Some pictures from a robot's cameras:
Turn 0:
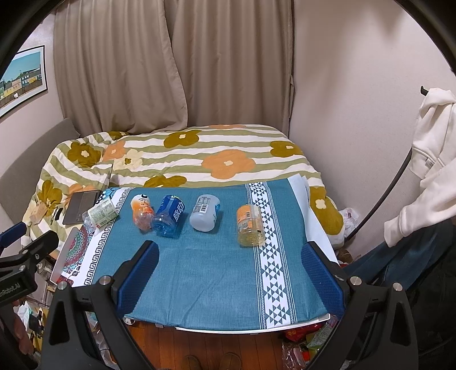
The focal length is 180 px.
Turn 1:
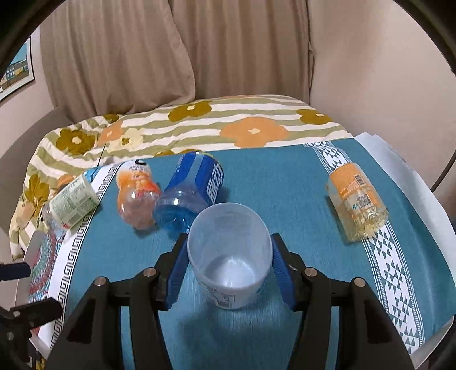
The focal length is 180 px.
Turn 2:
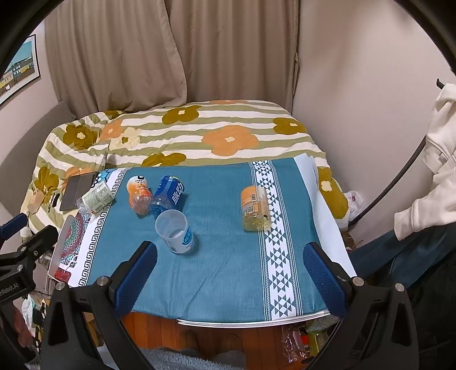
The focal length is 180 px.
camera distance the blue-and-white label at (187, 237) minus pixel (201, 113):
-31 in
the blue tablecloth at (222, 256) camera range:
13 in
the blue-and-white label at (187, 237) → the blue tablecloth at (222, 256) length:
3 in
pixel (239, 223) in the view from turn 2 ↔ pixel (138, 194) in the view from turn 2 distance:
9 in
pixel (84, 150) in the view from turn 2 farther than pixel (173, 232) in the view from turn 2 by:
22 in
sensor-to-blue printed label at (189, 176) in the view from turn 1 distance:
7 in
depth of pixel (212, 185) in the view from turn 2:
18 in
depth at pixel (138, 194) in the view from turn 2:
14 in
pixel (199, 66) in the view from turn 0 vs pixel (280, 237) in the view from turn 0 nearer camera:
pixel (280, 237) in the view from turn 0
